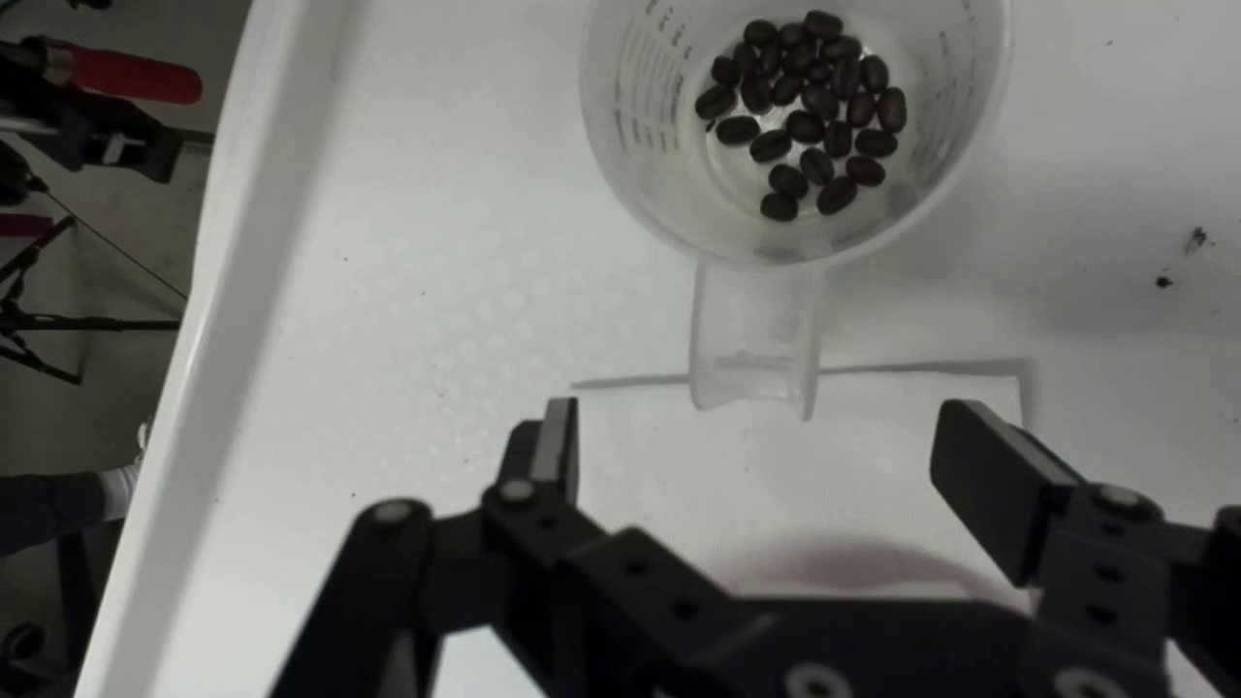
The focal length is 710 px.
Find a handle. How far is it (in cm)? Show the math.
Pixel: (756, 303)
Edges: (692, 334), (819, 343)
Span in pixels = sqrt((819 - 692)^2 + (343 - 334)^2) = 127 px
Physical span ≈ 4.1 cm
Depth = focal length * physical span / span in pixels = 710 * 4.1 / 127 = 22.9 cm
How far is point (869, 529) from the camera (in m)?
0.237
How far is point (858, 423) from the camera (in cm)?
23.3
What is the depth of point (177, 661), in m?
0.335
